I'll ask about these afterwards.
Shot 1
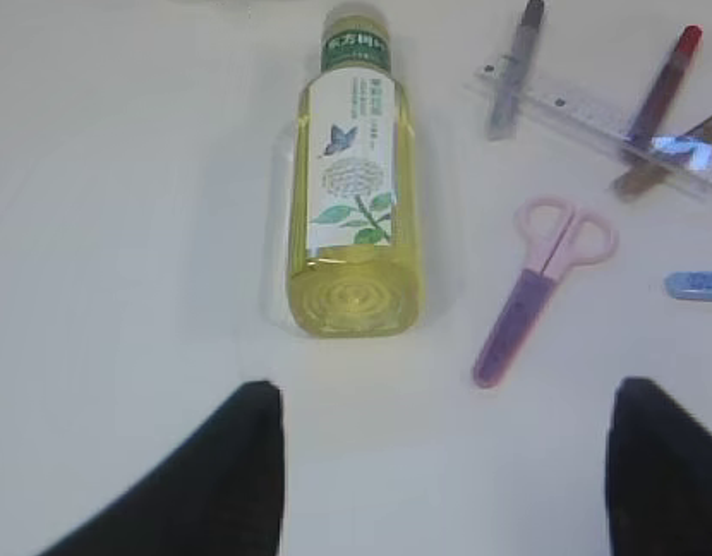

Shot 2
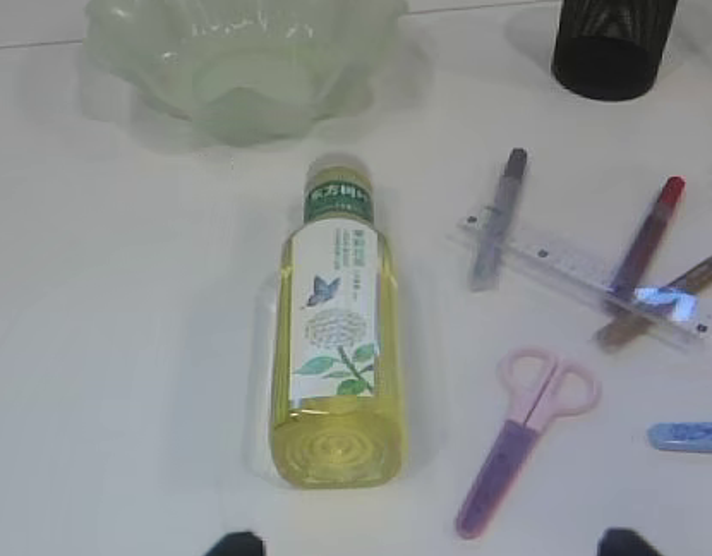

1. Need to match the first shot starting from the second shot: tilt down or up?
Down.
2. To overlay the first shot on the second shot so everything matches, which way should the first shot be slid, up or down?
Down.
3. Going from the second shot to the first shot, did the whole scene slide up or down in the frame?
Up.
